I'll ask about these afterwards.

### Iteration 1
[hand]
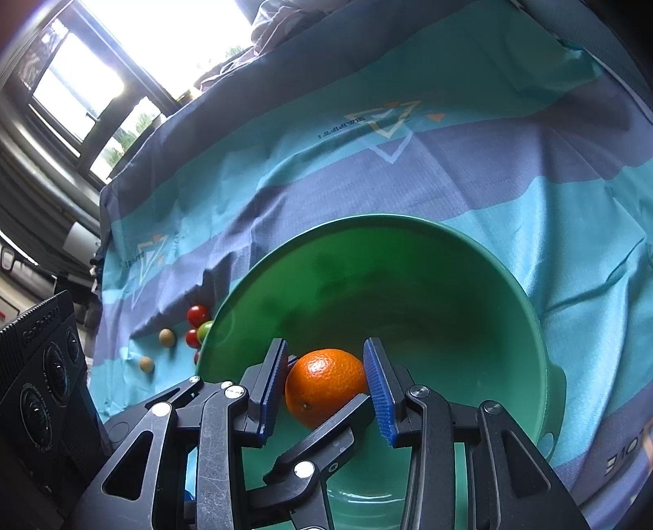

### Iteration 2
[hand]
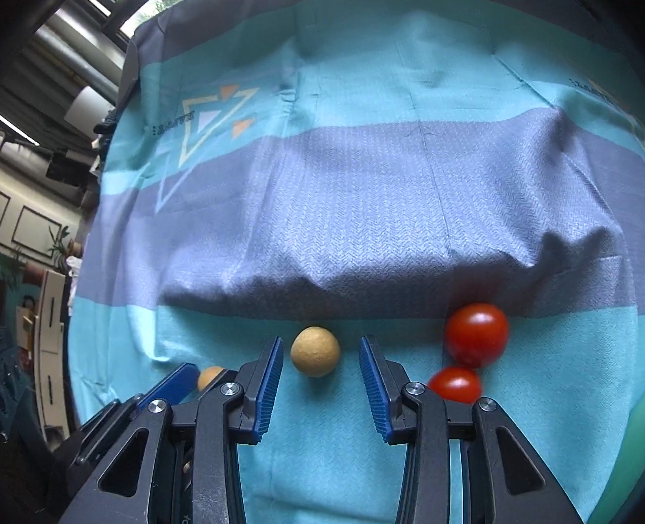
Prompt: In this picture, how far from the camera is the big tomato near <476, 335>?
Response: It's 88 mm away.

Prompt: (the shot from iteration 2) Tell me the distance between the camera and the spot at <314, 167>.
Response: Approximately 173 mm.

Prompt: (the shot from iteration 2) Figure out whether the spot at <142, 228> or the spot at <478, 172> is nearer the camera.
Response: The spot at <478, 172>, it seems.

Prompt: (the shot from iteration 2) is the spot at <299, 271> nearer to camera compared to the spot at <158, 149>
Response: Yes.

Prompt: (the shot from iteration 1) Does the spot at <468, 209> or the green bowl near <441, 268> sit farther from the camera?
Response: It's the spot at <468, 209>.

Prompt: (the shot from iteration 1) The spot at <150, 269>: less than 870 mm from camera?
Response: Yes.

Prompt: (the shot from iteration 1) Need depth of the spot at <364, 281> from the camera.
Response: That's 198 mm.

